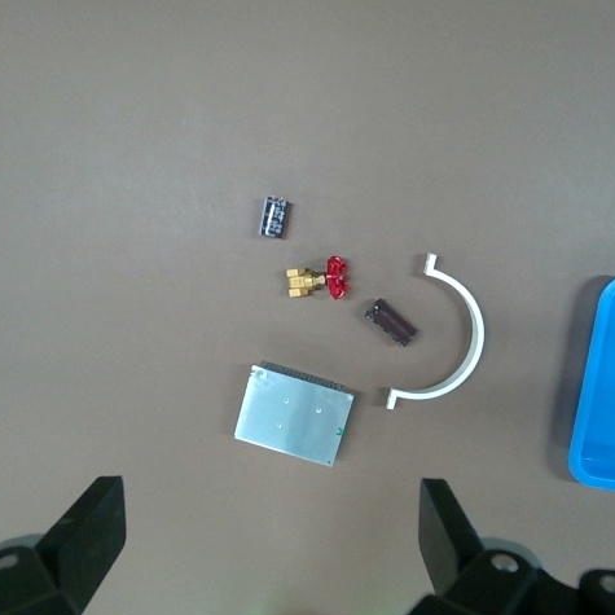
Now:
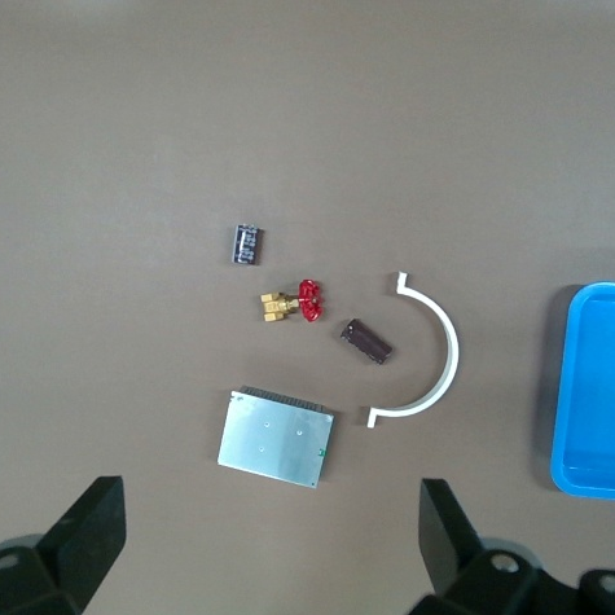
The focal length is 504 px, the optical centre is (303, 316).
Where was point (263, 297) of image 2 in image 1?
[289, 271]
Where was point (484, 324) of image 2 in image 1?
[512, 310]
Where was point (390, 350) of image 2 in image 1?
[414, 332]
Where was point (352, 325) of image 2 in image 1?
[378, 305]
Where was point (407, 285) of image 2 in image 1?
[435, 267]
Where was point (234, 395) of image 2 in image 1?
[255, 370]
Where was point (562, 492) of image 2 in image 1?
[578, 483]
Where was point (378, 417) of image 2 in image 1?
[399, 399]
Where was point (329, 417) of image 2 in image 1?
[349, 396]
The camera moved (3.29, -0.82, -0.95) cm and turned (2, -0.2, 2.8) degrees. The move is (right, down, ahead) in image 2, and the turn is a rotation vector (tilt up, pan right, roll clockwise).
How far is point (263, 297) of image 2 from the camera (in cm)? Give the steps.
Same point in image 1: (289, 271)
Lens distortion: small
Without the rotation = (289, 271) rotated by (-2, 0.2, -2.8) degrees = (289, 289)
Parallax in x = 289 − 263 = 26 px
Pixels from centre = 289 − 303 = -14 px
Depth = (focal length × move right − pixels from centre × move ahead) / parallax = (504 × 3.29 − (-14) × (-0.95)) / 26 = (1658.16 − 13.3) / 26 = 1644.86 / 26 = 63.3 cm
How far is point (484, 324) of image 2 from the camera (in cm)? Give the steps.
Same point in image 1: (512, 310)
Lens distortion: small
Without the rotation = (512, 310) rotated by (-2, 0.2, -2.8) degrees = (514, 317)
Parallax in x = 514 − 484 = 30 px
Pixels from centre = 514 − 303 = 211 px
Depth = (focal length × move right − pixels from centre × move ahead) / parallax = (504 × 3.29 − 211 × (-0.95)) / 30 = (1658.16 − (-200.45)) / 30 = 1858.61 / 30 = 62.0 cm
